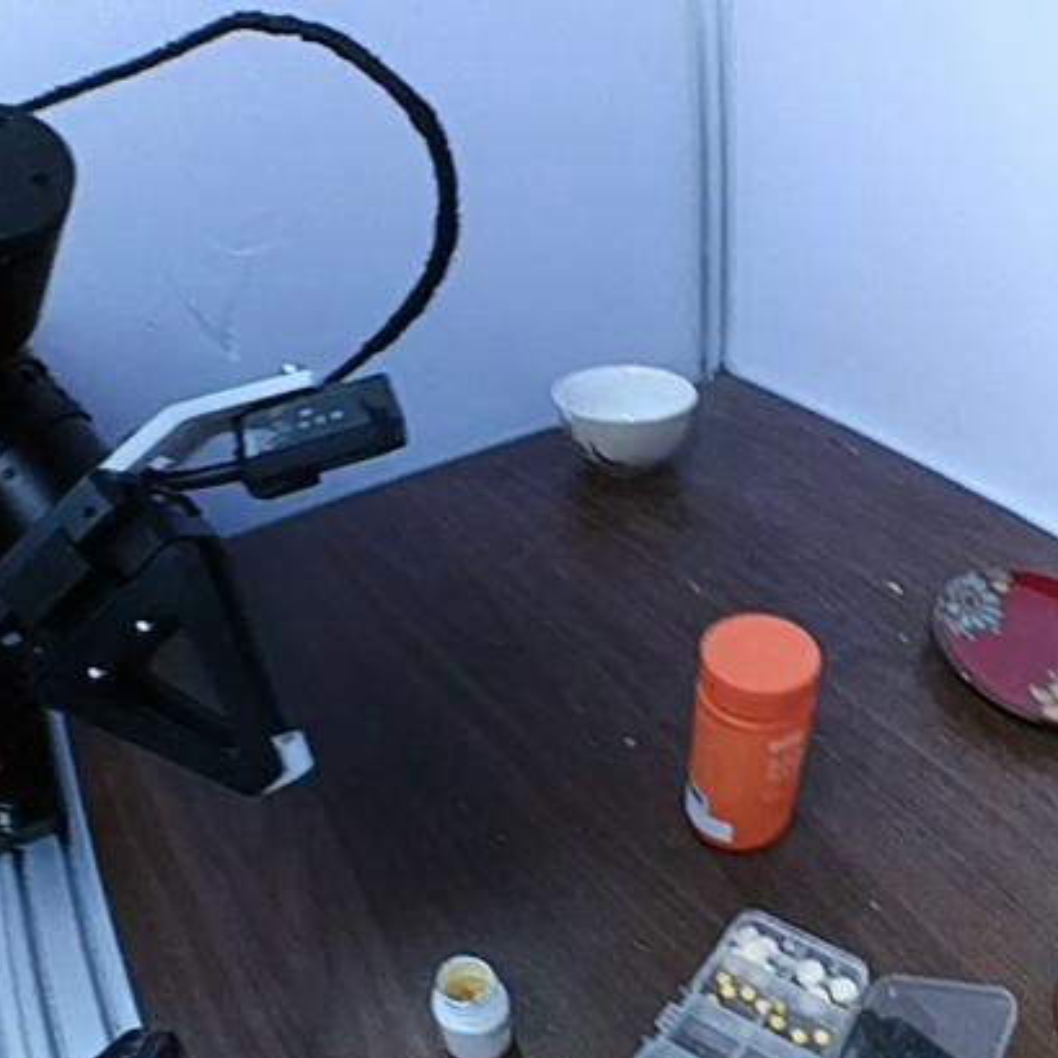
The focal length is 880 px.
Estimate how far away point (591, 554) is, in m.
0.629
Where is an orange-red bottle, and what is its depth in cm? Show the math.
Location: (761, 660)
Opposite edges: (695, 726), (808, 739)
Size in pixels = sqrt((808 - 695)^2 + (739 - 726)^2) = 114 px
Real size ≈ 5.1 cm
Distance from the camera = focal length * real size / size in pixels = 880 * 5.1 / 114 = 39.4 cm
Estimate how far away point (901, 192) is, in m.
0.645
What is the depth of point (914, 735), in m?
0.456
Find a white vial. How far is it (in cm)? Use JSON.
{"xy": [469, 994], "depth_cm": 32.0}
